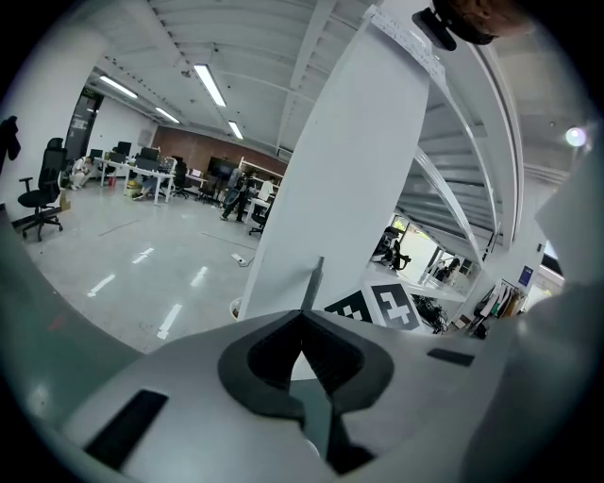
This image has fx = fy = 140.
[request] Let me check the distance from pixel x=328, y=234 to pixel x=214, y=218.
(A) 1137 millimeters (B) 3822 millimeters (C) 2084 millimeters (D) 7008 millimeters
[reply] B
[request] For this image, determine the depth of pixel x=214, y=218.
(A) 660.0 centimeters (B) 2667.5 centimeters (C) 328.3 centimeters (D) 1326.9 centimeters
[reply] C
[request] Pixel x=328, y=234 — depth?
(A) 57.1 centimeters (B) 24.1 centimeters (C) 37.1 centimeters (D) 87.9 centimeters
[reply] B
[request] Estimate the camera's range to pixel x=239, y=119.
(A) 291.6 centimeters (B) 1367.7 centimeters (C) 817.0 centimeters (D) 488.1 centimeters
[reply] A
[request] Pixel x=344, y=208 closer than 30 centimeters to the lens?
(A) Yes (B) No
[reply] A
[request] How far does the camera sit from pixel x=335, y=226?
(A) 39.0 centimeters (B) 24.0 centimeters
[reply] B
